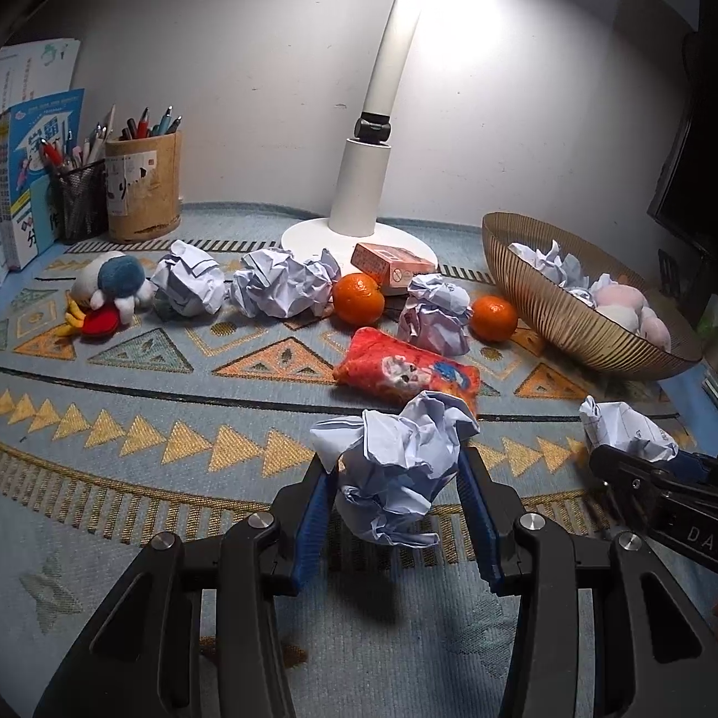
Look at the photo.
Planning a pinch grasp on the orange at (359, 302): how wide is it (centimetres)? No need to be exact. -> Approximately 4cm.
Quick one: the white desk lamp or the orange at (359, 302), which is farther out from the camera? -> The white desk lamp.
